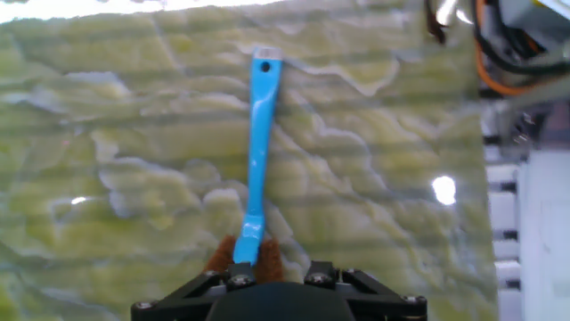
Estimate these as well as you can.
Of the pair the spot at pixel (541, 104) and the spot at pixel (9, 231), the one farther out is the spot at pixel (9, 231).
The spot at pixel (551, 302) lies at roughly 33.4 centimetres from the camera.
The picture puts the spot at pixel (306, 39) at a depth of 35.3 centimetres.
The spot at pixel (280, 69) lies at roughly 35.2 centimetres from the camera.
